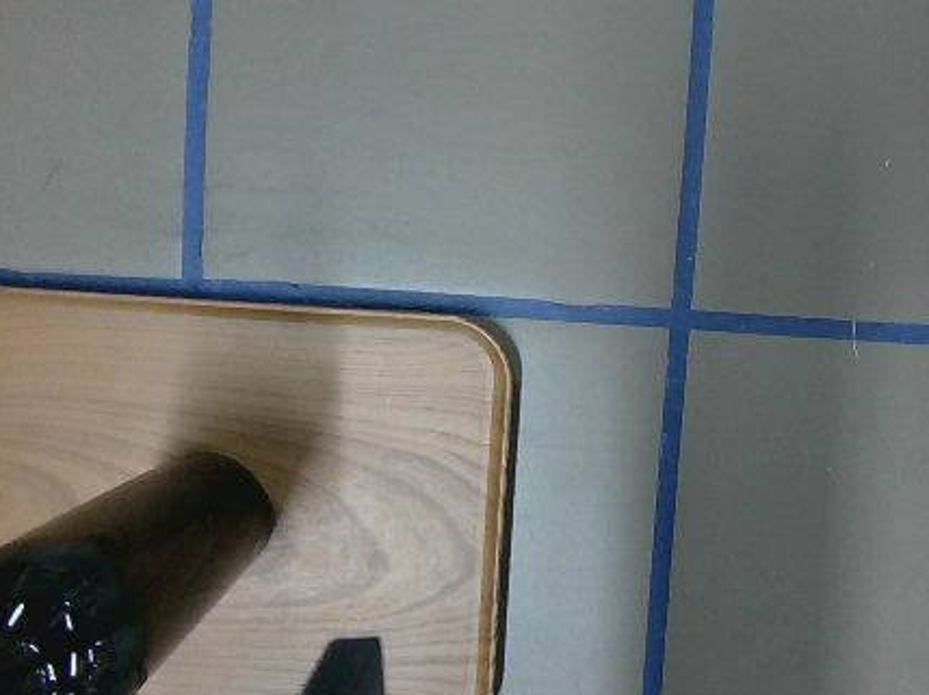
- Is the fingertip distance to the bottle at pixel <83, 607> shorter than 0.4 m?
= yes
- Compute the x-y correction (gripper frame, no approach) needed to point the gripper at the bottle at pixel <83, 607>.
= 0.191 m left, 0.067 m down
